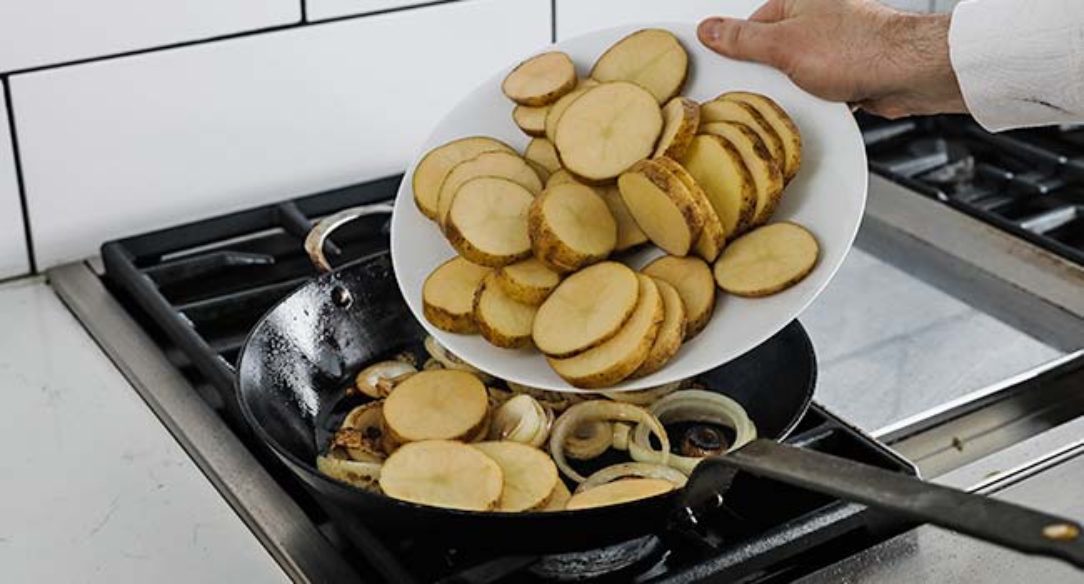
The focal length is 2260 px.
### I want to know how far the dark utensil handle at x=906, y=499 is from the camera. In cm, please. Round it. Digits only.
101

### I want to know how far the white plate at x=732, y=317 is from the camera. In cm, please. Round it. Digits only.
127

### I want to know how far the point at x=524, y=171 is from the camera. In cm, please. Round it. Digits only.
135

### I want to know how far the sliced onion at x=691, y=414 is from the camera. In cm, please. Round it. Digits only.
134

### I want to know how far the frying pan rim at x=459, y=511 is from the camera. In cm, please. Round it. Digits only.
114

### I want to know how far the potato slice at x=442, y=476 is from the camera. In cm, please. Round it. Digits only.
121

